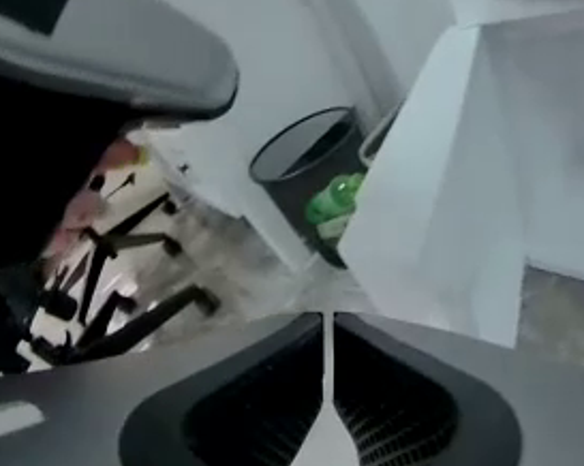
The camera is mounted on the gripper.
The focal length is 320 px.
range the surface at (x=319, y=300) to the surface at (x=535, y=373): 625 millimeters
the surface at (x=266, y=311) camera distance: 759 millimeters
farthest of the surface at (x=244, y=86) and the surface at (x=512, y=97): The surface at (x=244, y=86)
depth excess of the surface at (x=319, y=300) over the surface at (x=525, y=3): 505 millimeters
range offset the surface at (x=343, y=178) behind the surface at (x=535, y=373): 557 millimeters
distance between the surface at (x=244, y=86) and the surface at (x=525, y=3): 515 millimeters
